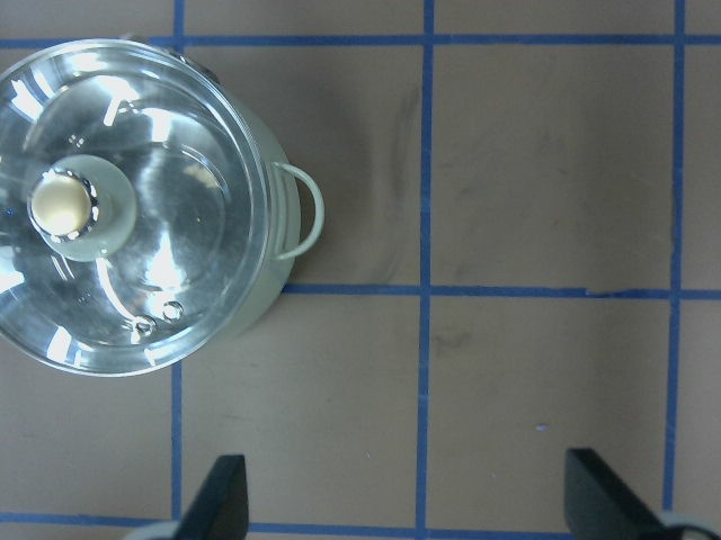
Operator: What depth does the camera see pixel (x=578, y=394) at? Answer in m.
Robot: 0.503 metres
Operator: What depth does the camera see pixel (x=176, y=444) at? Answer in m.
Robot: 0.520 metres
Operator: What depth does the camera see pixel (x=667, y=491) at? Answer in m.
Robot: 0.504 metres
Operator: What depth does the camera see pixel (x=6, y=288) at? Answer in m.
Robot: 0.390 metres
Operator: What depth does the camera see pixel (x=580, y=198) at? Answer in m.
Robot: 0.494 metres
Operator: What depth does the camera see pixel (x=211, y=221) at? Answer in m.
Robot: 0.403 metres
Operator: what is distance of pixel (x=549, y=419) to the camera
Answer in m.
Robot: 0.505 metres
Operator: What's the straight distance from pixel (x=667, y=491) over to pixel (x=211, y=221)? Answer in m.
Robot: 0.495 metres
